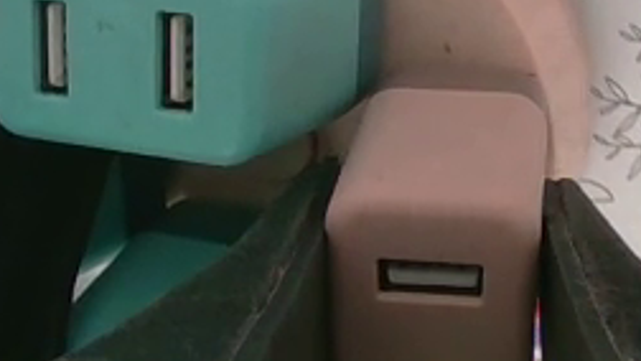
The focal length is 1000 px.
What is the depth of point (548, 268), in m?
0.119
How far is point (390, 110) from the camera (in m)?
0.140
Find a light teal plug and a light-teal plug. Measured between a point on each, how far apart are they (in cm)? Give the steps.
Light teal plug: at (192, 237), depth ≈ 16.0 cm
Light-teal plug: at (164, 47), depth ≈ 12.3 cm
Offset in the image plane ≈ 3.0 cm
Depth offset = 16.0 - 12.3 = 3.7 cm
Straight-line distance = √(offset in the image plane² + depth offset²) = √(3.0² + 3.7²) = 4.8 cm
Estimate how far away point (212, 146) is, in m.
0.122
